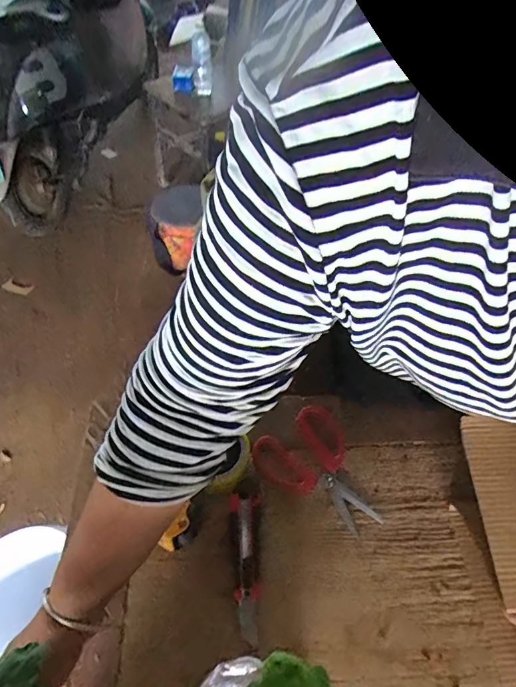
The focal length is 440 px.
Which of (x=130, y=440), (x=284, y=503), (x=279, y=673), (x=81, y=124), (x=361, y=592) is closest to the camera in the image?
(x=279, y=673)

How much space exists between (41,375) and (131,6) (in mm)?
1835

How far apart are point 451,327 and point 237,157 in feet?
0.531

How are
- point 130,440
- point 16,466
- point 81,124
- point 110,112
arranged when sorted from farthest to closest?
point 110,112, point 81,124, point 16,466, point 130,440

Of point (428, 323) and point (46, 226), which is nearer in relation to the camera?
point (428, 323)

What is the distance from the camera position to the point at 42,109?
189.5cm

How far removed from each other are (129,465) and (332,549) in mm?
323

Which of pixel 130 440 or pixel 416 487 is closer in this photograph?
pixel 130 440

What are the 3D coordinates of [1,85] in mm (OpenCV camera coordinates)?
(-984, -992, 1705)

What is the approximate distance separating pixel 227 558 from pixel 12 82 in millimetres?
1983

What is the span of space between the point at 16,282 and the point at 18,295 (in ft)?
0.235

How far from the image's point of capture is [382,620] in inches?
20.35

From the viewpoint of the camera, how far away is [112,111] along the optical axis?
2.399 metres

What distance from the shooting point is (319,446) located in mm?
631

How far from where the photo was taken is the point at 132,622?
0.504m

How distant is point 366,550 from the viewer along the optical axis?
0.565 metres

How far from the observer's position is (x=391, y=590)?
1.762ft

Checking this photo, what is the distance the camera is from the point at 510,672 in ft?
1.610

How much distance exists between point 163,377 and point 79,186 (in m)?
2.189

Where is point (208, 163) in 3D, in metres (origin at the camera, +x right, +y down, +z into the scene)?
(-0.192, -0.696, 1.717)

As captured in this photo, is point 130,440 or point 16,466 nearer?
point 130,440

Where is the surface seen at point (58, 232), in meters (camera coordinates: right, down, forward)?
(-0.988, -0.547, 2.195)

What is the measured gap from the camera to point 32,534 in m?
0.852
